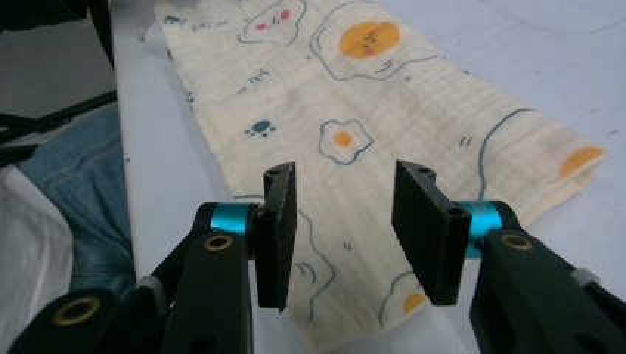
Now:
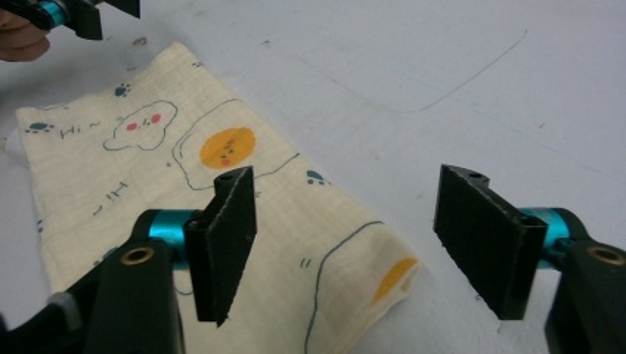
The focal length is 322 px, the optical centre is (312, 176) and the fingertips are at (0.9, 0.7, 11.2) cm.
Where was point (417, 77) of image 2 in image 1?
[582, 1]
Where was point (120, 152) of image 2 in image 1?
[255, 45]
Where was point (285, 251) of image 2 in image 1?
[442, 131]
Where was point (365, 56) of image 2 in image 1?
out of view
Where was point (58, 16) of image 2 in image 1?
out of view
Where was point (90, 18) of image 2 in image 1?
out of view
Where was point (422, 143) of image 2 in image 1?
[593, 63]
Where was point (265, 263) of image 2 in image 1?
[419, 143]
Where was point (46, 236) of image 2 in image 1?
[198, 105]
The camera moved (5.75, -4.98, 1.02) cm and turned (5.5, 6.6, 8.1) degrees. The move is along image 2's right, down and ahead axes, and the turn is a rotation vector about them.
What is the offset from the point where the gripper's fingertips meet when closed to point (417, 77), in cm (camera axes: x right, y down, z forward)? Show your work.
In image 1: (582, 1)
Lens distortion: small
Without the rotation = (582, 1) rotated by (-5.5, -6.6, -8.1) degrees = (492, 22)
Shift in x = 492 − 417 = 75 px
Pixels from centre = 492 − 312 = 180 px
Depth = (focal length × move right − pixels from centre × move ahead) ÷ shift = (322 × 5.75 − 180 × 1.02) ÷ 75 = (1851.5 − 183.6) ÷ 75 = 1667.9 ÷ 75 = 22.2 cm
Right of the camera = (x − centre x) × depth ÷ focal length = (417 − 312) × 22.2 ÷ 322 = 7.2 cm
Down from the camera = (y − centre y) × depth ÷ focal length = (77 − 176) × 22.2 ÷ 322 = -6.8 cm
From the fingertips = (right, down, depth) − fingertips = (7.2, -6.8, 22.2) − (0.9, 0.7, 11.2) = (6.3, -7.5, 11.0) cm
Between the fingers? no
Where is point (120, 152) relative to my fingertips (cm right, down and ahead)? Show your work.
In image 1: (255, 45)
Lens distortion: small
Without the rotation = (255, 45) rotated by (-5.5, -6.6, -8.1) degrees = (202, 88)
Shift in x = 202 − 120 = 82 px
Pixels from centre = 202 − 312 = -110 px
Depth = (focal length × move right − pixels from centre × move ahead) ÷ shift = (322 × 5.75 − (-110) × 1.02) ÷ 82 = (1851.5 − (-112.2)) ÷ 82 = 1963.7 ÷ 82 = 23.9 cm
Right of the camera ≈ -14.4 cm
Down from the camera ≈ -1.8 cm
From the fingertips = (right, down, depth) − fingertips = (-14.4, -1.8, 23.9) − (0.9, 0.7, 11.2) = (-15.3, -2.5, 12.7) cm
Between the fingers? no
